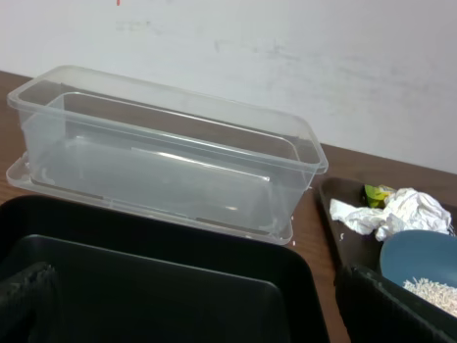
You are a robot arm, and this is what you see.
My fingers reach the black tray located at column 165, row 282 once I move 2.7 cm left, 14.2 cm down and 13.6 cm forward.
